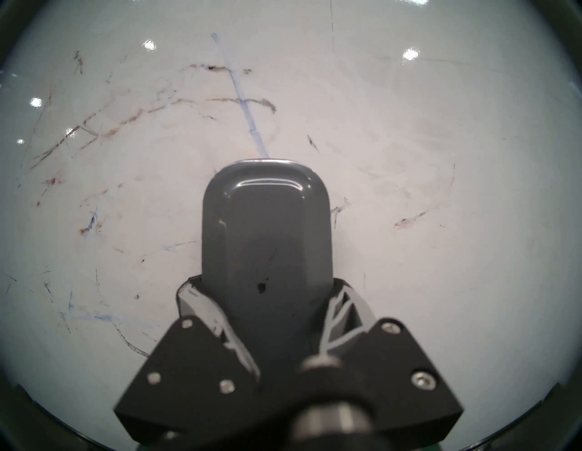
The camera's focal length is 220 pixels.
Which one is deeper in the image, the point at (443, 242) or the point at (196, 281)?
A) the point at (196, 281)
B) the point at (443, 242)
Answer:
B
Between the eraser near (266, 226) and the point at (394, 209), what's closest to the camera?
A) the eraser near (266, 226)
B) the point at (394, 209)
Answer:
A
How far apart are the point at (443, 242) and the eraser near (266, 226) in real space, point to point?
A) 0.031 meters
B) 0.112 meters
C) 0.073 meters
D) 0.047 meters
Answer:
B
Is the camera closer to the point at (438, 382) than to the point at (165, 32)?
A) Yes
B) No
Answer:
A
